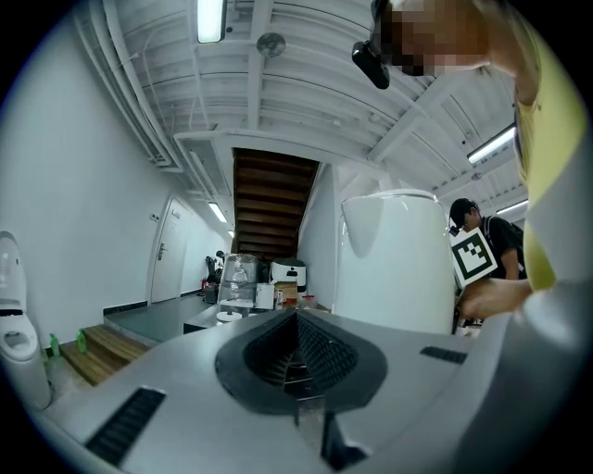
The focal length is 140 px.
Is point column 212, row 162 at less than 5m from the camera? Format: JSON
=> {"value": true}
Please tell me the depth of point column 259, row 130 as seen from the camera. Report lengths in m. Format: JSON
=> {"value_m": 1.45}
quick check: point column 271, row 157 or point column 334, row 243 closer to cam? Format: JSON
=> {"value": "point column 334, row 243"}
distance from camera to point column 402, row 155? Report lengths in m. Format: JSON
=> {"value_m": 1.71}
If you measured straight from point column 334, row 146 to point column 402, row 155 with a ruler, what would you get? Report lengths in m. Format: JSON
=> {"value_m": 1.17}
hey which is further back, point column 251, row 172 or point column 334, row 146
Format: JSON
=> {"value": "point column 251, row 172"}
